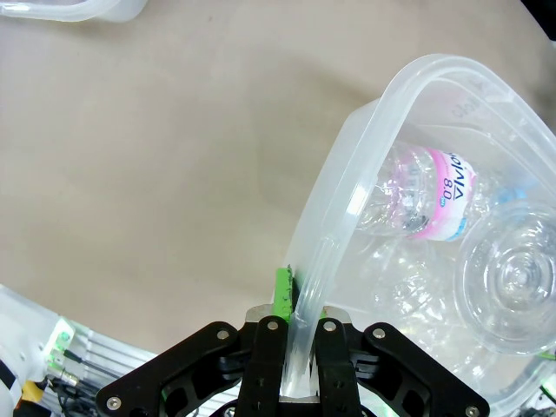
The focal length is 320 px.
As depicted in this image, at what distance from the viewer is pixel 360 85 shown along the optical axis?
266mm

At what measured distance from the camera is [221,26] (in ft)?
0.757

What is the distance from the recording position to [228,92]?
25.0 cm

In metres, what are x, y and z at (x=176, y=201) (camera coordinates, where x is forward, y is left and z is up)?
(0.271, 0.090, 0.011)

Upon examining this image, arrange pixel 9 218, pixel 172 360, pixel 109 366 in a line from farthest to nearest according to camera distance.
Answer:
pixel 109 366
pixel 9 218
pixel 172 360

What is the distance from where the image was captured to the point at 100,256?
27.5 centimetres

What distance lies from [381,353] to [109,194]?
257 millimetres

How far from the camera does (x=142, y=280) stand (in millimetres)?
290

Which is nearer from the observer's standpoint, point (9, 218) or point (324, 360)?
point (324, 360)

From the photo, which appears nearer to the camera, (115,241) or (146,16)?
(146,16)

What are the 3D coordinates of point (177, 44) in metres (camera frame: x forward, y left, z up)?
(0.229, 0.084, 0.141)

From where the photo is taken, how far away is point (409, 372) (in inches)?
3.39

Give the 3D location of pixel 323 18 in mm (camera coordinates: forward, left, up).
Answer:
(241, -41, 173)

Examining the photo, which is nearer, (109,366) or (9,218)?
(9,218)

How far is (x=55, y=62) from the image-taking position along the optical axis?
0.691 feet

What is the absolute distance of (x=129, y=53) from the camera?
0.223 meters

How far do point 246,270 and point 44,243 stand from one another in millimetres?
214

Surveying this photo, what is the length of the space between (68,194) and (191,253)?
0.134 meters

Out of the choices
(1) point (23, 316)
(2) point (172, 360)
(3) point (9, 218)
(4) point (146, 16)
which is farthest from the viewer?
(1) point (23, 316)

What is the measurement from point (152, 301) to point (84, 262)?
81 millimetres

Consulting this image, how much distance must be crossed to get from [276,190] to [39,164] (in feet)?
0.760

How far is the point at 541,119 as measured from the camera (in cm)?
31.3

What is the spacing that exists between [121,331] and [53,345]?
0.211 metres
